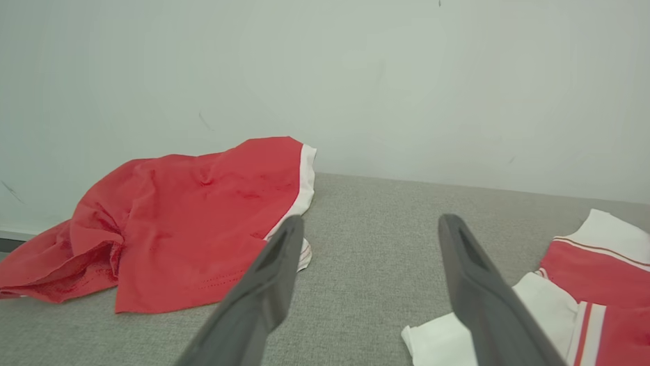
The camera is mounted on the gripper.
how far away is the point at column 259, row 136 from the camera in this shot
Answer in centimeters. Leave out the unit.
64.8
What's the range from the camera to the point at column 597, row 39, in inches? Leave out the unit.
20.0
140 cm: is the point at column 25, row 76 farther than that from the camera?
No.
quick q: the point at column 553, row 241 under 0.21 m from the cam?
No.
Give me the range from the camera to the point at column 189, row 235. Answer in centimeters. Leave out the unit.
32.2
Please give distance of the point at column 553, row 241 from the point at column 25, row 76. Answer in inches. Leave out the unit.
34.8
